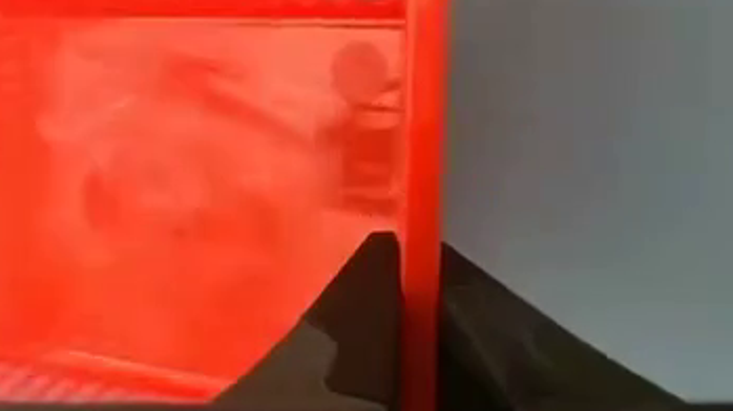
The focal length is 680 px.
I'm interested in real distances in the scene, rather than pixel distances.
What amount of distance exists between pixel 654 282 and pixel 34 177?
0.149 meters

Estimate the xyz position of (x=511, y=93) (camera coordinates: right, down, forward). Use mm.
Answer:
(31, -24, 145)

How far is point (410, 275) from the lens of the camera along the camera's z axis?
0.082m

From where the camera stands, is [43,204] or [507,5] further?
[43,204]

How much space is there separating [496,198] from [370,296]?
0.244 ft

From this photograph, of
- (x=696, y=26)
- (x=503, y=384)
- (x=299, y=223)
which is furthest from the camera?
(x=299, y=223)

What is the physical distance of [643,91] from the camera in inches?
5.40

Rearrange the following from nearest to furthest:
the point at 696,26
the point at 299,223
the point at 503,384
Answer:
1. the point at 503,384
2. the point at 696,26
3. the point at 299,223

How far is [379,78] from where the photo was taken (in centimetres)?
14.8

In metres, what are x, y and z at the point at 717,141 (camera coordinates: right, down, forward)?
(0.069, -0.013, 0.135)

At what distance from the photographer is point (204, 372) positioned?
0.169 m

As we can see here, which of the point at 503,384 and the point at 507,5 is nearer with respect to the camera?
the point at 503,384

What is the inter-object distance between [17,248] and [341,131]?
9.2cm

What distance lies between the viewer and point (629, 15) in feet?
0.444

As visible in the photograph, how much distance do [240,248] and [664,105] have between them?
3.83 inches

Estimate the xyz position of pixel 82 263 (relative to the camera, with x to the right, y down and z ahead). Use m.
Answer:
(-0.072, 0.015, 0.171)

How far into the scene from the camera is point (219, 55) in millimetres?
157

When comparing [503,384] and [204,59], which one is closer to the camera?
[503,384]

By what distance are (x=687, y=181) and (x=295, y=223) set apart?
8.3 centimetres

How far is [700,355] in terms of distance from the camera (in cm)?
14.3

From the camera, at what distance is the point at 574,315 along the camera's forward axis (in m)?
0.149

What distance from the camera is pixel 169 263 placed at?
0.166 meters

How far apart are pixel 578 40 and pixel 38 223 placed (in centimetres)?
13.7
